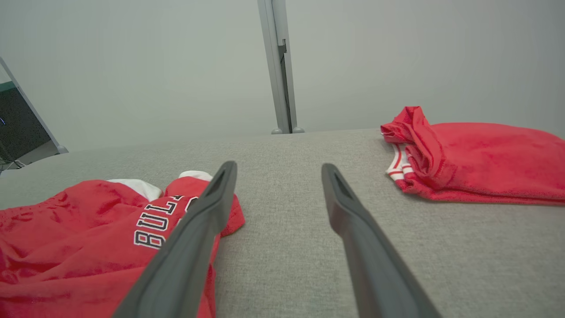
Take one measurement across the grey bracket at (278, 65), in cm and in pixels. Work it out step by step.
Actual size ≈ 6.8 cm
Edge pixels: (268, 67), (291, 64)
Size in pixels = √((291 - 268)² + (67 - 64)²) = 23 px
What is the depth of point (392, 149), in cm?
32.1
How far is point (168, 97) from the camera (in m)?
0.72
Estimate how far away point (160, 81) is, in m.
0.70
